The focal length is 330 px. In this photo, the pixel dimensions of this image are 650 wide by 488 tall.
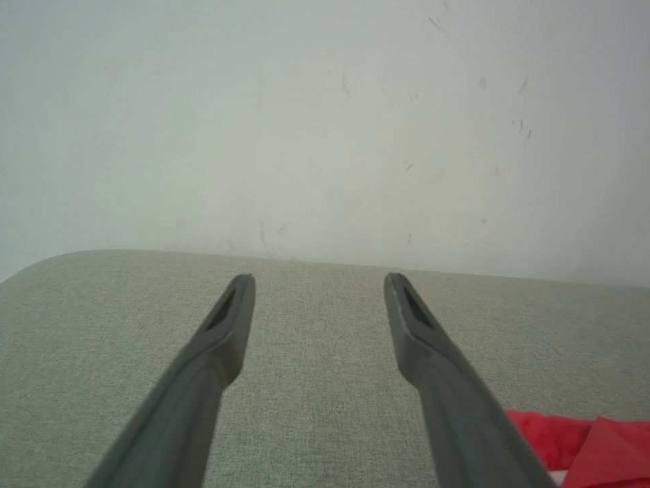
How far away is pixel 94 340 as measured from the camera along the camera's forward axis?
0.291 metres

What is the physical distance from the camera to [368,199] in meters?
0.569

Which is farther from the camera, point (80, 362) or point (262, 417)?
point (80, 362)

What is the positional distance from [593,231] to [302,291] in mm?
568

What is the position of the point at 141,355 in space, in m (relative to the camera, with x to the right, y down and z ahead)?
(-0.151, 0.092, 0.276)

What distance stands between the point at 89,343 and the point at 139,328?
4.0 cm

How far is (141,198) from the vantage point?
1.887 ft

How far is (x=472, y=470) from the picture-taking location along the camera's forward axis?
53 mm

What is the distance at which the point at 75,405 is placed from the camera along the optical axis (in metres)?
0.232

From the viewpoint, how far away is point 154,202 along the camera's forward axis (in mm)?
579

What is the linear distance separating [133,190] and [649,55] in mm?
835

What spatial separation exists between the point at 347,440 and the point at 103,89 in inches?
22.23

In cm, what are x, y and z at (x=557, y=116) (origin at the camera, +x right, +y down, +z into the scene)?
(36.0, -19.8, 49.8)

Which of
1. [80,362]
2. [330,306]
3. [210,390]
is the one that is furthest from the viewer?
[330,306]

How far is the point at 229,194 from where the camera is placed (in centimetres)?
56.8

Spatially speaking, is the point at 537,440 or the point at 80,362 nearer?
the point at 537,440

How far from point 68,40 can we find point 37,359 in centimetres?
44.4

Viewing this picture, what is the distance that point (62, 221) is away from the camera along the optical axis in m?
0.600

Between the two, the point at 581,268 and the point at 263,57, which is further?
the point at 581,268

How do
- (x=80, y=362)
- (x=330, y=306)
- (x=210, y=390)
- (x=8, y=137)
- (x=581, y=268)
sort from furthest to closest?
(x=581, y=268) > (x=8, y=137) > (x=330, y=306) > (x=80, y=362) > (x=210, y=390)

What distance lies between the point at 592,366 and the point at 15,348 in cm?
50.2

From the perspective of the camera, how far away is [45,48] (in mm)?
458

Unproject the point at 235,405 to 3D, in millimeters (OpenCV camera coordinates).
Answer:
(-63, 114, 237)
